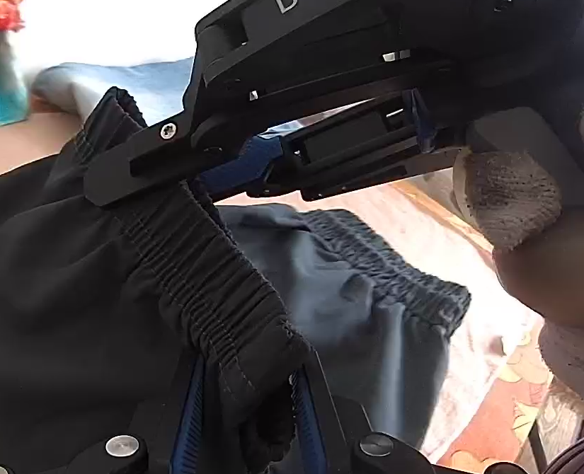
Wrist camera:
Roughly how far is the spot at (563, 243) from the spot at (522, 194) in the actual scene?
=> 1.5 cm
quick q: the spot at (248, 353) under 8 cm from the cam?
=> no
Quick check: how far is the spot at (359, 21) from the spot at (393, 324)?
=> 20.9 cm
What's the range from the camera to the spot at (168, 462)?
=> 6.8 cm
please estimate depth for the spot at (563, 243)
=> 8.5 cm
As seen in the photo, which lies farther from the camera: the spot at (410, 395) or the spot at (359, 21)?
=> the spot at (410, 395)
